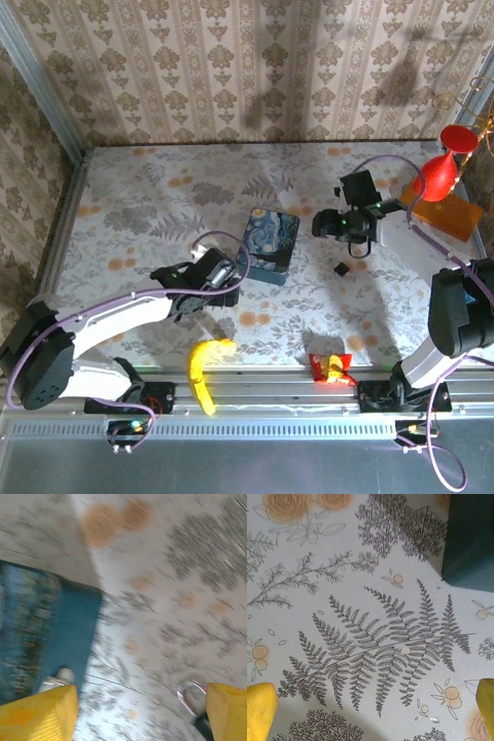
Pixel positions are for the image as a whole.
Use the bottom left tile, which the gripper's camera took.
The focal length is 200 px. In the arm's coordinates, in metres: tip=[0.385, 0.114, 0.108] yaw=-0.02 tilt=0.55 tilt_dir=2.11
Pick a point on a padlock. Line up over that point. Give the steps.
Padlock: at (205, 727)
Going straight down, the gripper lands at: (173, 657)
Error right in the image ≈ 0.028 m
Error up in the image ≈ -0.059 m
Image right, in the arm's axes = (cos(yaw), sin(yaw)) = (cos(-0.02), sin(-0.02)) = (1.000, -0.020)
Image up, in the arm's axes = (-sin(yaw), cos(yaw)) = (0.020, 1.000)
Move = error right * image right + error up * image up = 0.028 * (1.000, -0.020) + (-0.059) * (0.020, 1.000) = (0.027, -0.060) m
Target = tip + move = (0.385, 0.114) + (0.027, -0.060) = (0.412, 0.054) m
Length of the move = sqrt(0.027^2 + (-0.060)^2) = 0.066 m
Already lined up (within 0.02 m)? 0.066 >= 0.02, so no
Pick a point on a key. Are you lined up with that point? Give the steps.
Key: at (189, 692)
Going straight down, the gripper lands at: (173, 657)
Error right in the image ≈ 0.015 m
Error up in the image ≈ -0.032 m
Image right, in the arm's axes = (cos(yaw), sin(yaw)) = (cos(-0.02), sin(-0.02)) = (1.000, -0.020)
Image up, in the arm's axes = (-sin(yaw), cos(yaw)) = (0.020, 1.000)
Move = error right * image right + error up * image up = 0.015 * (1.000, -0.020) + (-0.032) * (0.020, 1.000) = (0.014, -0.032) m
Target = tip + move = (0.385, 0.114) + (0.014, -0.032) = (0.399, 0.082) m
Length of the move = sqrt(0.014^2 + (-0.032)^2) = 0.035 m
Lined up (within 0.02 m)? 0.035 >= 0.02, so no
